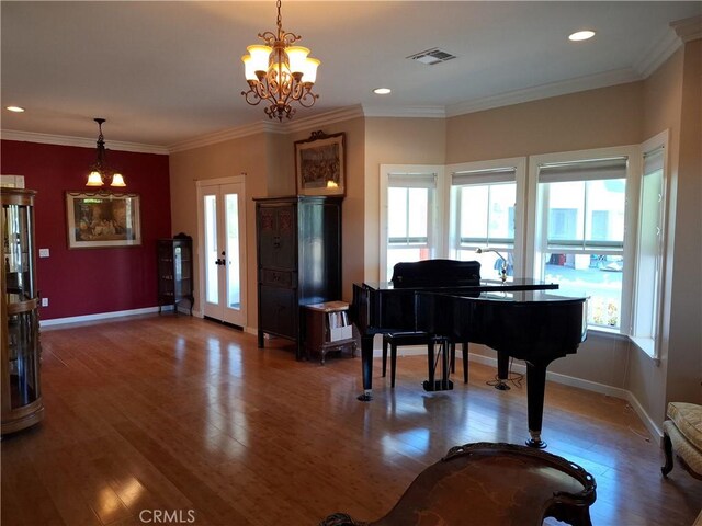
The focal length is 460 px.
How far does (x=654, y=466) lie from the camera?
2832 mm

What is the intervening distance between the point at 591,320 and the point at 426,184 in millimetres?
2122

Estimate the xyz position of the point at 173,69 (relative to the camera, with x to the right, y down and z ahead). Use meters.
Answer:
(-1.40, -1.53, 3.67)

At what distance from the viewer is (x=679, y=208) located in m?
2.97

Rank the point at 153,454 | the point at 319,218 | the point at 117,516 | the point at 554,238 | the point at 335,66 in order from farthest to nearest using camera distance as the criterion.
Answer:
the point at 319,218 → the point at 554,238 → the point at 335,66 → the point at 153,454 → the point at 117,516

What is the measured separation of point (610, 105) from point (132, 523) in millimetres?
4443

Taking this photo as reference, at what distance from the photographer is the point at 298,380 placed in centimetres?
436

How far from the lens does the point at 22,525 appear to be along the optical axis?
7.46ft

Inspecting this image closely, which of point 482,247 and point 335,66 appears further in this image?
point 482,247

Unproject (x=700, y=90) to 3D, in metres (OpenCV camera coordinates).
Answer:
(2.17, -1.07, 2.89)

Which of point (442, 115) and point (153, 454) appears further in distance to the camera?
point (442, 115)

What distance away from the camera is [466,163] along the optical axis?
488 centimetres

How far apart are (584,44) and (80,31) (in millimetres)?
3323

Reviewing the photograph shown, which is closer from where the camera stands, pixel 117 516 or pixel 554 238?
pixel 117 516

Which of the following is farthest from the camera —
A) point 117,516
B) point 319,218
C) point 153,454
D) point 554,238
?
point 319,218

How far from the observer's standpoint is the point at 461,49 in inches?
129

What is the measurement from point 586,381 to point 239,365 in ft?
10.9

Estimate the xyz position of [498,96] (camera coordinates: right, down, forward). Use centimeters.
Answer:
(143, -161, 449)

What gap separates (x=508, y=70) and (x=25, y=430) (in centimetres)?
453

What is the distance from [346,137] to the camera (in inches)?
203

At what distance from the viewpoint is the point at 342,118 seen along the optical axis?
16.9 ft

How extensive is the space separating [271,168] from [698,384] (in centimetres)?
468

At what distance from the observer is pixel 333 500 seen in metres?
2.50
